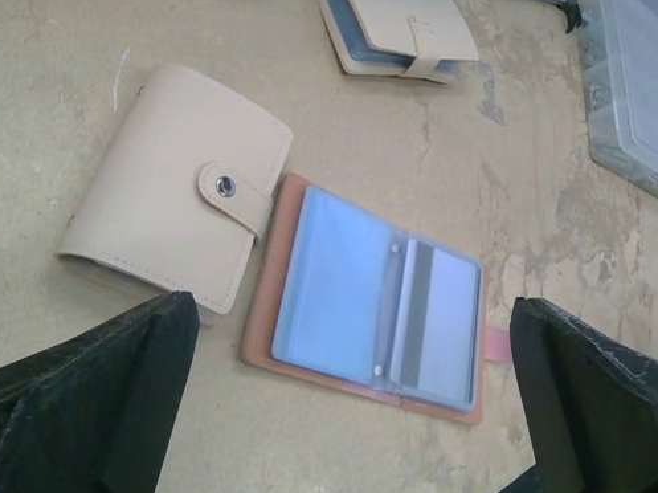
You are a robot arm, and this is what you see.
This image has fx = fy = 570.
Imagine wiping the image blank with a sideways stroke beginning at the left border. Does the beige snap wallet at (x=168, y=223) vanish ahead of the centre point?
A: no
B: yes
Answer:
B
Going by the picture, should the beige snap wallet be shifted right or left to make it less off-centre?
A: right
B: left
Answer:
A
